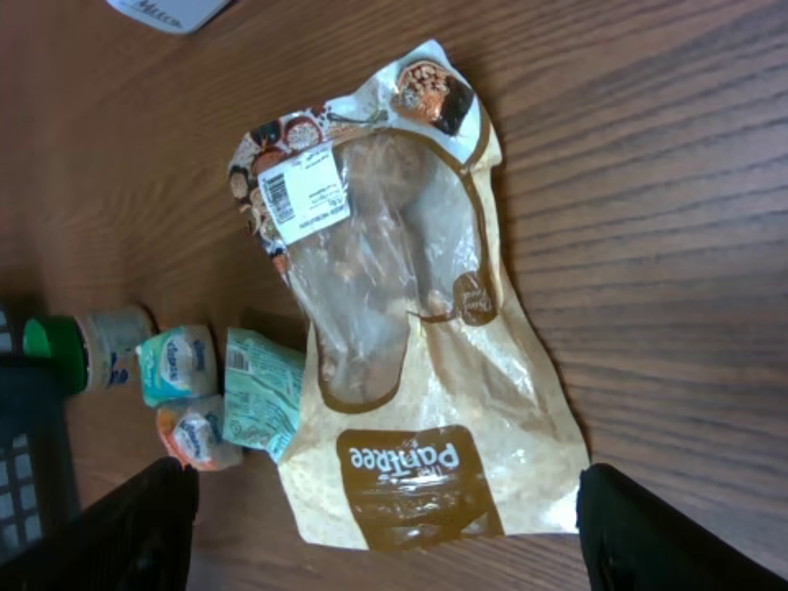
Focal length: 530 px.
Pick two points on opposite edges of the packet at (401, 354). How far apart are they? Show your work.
True size ≈ 21.5 cm
Endpoints: (329, 103), (455, 539)
Size in the image = sqrt((455 - 329)^2 + (539 - 103)^2) = 454 px
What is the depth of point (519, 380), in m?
0.223
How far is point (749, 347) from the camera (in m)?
0.182
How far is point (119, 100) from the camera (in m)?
0.459
